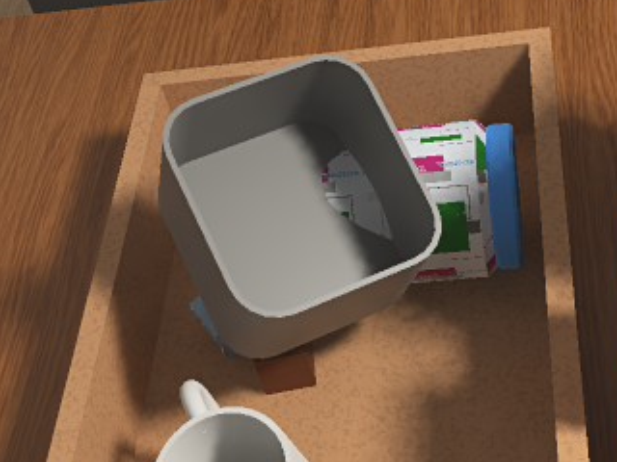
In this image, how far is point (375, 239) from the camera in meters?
0.683

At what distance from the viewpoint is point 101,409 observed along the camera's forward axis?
651 mm

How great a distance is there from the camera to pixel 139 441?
698 mm

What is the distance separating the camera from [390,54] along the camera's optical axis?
78.2 centimetres

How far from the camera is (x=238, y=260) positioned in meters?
0.667

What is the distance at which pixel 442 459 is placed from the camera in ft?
2.129

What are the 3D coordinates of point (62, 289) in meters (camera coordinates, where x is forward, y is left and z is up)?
(0.803, 0.157, -0.038)

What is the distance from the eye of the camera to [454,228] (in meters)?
0.677

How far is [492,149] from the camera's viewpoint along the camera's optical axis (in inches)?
26.85

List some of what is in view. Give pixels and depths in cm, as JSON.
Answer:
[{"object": "bin", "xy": [284, 206], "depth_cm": 68.2}]
